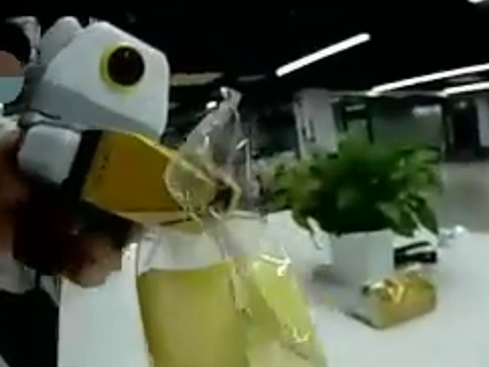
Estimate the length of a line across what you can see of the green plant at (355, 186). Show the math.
True size ≈ 19.0 cm
Edges: (355, 138), (355, 232)
Size in pixels = 232 - 138 = 94 px
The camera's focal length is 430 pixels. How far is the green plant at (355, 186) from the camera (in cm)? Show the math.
Depth = focal length × true size / size in pixels = 430 × 19.0 / 94 = 86.9 cm
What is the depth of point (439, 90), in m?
4.899
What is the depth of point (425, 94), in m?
4.951
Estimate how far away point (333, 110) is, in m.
5.166
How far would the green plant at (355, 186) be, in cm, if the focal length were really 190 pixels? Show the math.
Depth = focal length × true size / size in pixels = 190 × 19.0 / 94 = 38.4 cm
